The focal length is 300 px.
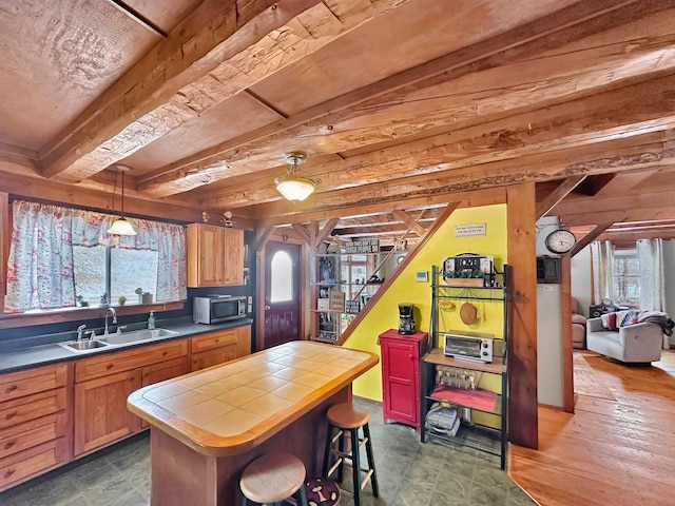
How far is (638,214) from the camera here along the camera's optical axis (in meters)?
3.69

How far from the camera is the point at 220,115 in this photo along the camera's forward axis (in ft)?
5.72

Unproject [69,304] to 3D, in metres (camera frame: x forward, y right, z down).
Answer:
(2.73, -2.47, 0.47)

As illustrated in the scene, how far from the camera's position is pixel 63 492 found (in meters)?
2.10

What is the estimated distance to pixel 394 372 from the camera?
2.99 meters

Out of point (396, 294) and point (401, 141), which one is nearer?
point (401, 141)

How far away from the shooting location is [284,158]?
6.83 feet

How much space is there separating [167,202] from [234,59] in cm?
295

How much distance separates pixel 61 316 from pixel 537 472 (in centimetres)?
425

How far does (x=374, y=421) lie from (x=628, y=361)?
180 inches

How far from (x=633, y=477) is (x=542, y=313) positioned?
1.59 meters

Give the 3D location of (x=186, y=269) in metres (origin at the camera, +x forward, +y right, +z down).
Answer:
(3.71, -1.89, 0.20)

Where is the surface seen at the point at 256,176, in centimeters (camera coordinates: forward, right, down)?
(300, -82, -77)

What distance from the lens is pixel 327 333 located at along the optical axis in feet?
18.9

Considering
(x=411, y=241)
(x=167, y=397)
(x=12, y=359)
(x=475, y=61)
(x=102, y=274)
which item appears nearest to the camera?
(x=475, y=61)

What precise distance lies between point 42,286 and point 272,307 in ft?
10.2

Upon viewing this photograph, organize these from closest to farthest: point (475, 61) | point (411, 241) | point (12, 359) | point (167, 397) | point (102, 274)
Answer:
point (475, 61), point (167, 397), point (12, 359), point (102, 274), point (411, 241)

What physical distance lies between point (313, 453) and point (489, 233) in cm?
242

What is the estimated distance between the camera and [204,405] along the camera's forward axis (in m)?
1.44

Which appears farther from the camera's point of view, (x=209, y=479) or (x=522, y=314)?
(x=522, y=314)

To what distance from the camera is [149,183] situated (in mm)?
2910

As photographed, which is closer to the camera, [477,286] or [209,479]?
[209,479]

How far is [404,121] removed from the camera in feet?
5.13
